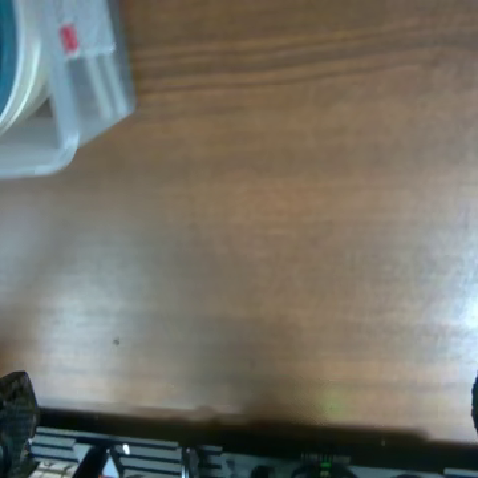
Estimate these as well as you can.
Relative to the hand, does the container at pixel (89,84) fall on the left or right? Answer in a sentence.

With respect to the fingers, the container is located on the left.

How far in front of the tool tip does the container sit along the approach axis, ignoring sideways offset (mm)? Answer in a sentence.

To be level with the container, the gripper must still advance 168 millimeters.

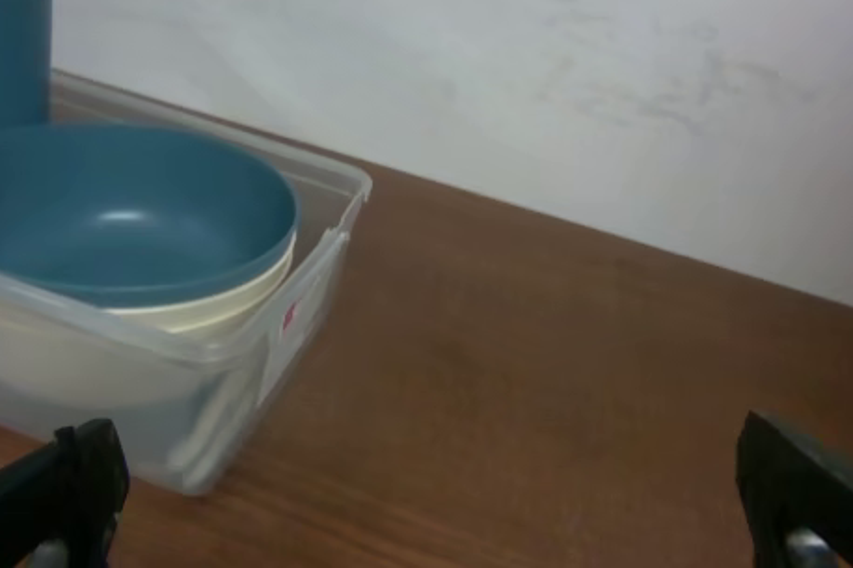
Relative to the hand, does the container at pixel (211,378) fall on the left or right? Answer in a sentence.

With respect to the fingers, the container at pixel (211,378) is located on the left.

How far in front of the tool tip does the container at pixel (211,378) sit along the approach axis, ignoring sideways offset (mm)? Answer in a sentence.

To be level with the container at pixel (211,378), the gripper must still advance 111 millimeters.

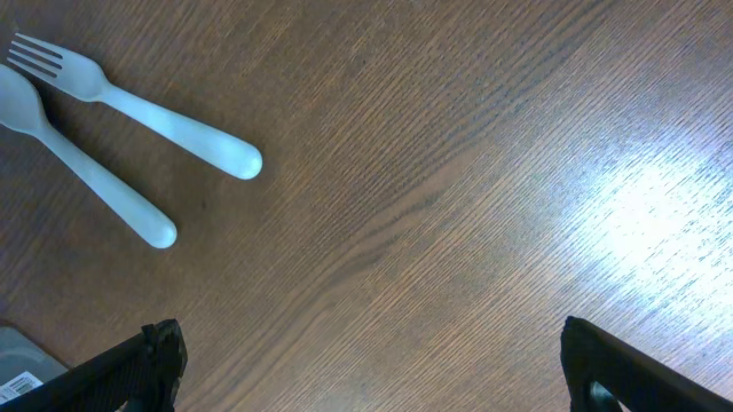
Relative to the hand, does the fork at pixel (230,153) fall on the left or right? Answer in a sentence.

With respect to the fingers, the fork at pixel (230,153) is located on the left.

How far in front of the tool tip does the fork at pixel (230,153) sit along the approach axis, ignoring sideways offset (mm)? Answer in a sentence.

To be level with the fork at pixel (230,153), the gripper must still advance 143 millimeters.

